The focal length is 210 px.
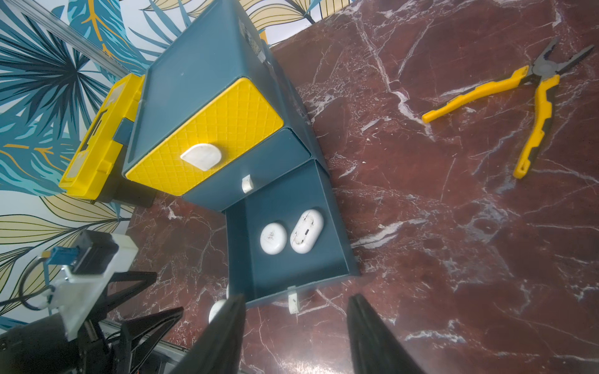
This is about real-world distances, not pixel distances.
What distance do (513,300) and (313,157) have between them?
0.848 feet

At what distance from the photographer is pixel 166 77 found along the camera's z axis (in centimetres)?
29.6

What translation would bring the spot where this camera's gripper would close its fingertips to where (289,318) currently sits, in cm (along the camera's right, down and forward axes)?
(-0.7, 13.8, 22.2)

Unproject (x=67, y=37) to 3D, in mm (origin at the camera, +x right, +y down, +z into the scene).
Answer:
(-692, -417, 641)

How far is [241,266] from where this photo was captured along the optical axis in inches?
13.90

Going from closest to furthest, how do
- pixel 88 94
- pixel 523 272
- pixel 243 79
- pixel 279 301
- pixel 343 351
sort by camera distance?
pixel 243 79 → pixel 523 272 → pixel 343 351 → pixel 279 301 → pixel 88 94

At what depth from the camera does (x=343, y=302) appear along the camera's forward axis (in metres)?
0.29

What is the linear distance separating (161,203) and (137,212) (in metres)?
0.13

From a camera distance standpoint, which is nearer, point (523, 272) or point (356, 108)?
point (523, 272)

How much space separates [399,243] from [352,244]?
6.3cm

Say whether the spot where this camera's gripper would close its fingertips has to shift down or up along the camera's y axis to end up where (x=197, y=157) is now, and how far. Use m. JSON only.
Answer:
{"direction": "up", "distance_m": 0.078}

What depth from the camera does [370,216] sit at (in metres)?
0.31

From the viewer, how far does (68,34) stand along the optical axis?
64.0 centimetres

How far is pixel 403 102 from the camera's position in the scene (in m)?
0.35

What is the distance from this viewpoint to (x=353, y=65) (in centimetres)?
43.2

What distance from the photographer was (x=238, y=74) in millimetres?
193

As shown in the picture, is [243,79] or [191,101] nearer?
[243,79]

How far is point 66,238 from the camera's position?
0.60 m

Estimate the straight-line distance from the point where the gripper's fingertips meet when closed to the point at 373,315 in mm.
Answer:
34

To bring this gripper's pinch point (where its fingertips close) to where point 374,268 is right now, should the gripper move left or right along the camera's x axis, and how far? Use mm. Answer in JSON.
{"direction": "right", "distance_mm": 108}

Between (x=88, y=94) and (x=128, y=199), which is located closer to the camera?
(x=128, y=199)

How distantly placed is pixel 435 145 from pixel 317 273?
0.24 m

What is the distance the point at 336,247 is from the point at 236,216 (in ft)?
0.62

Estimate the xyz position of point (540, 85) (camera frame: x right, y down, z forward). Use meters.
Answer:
(0.294, -0.109, 0.250)

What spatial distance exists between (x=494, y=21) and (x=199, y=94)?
44.3 cm

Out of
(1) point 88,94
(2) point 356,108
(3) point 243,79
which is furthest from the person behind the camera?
(1) point 88,94

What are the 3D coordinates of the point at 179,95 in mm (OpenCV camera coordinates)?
(-135, -97, 248)
